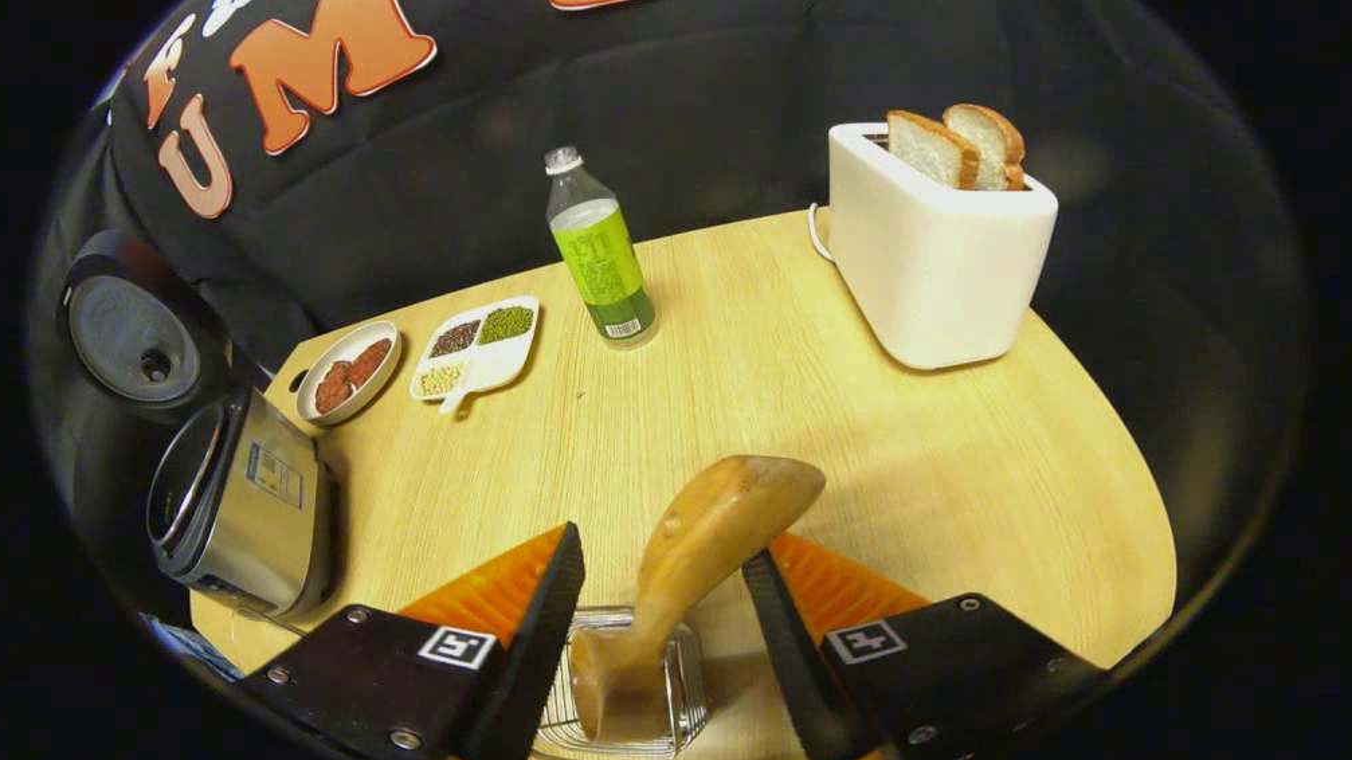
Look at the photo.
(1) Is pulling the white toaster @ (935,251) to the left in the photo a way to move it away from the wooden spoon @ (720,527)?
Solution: no
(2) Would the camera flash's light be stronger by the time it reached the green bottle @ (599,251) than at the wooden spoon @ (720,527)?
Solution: no
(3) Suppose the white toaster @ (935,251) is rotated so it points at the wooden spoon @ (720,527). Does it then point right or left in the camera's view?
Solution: left
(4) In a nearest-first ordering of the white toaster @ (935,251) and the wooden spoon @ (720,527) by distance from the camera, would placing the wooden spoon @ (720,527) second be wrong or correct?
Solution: wrong
